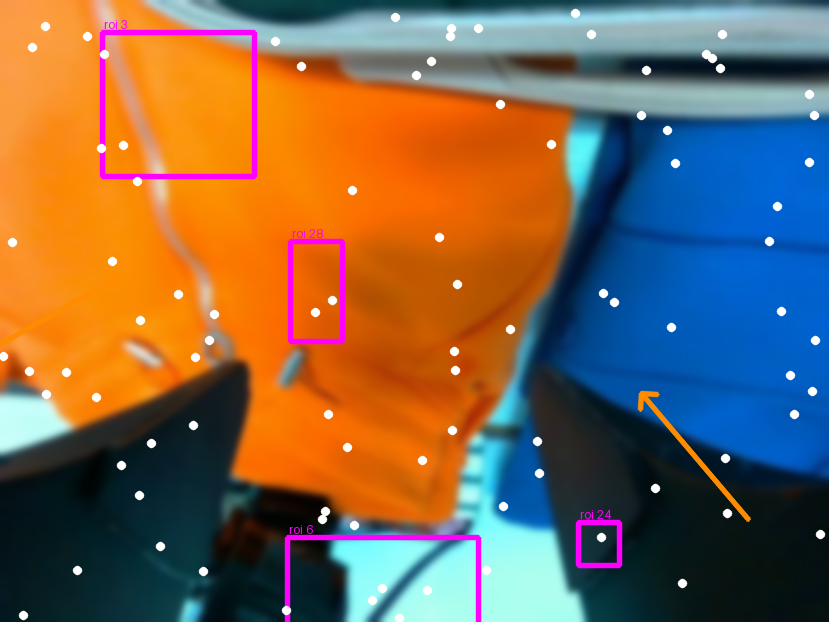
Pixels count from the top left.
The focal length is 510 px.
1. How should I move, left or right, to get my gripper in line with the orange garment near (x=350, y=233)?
left
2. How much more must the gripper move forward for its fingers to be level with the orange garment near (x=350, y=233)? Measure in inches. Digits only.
3.4
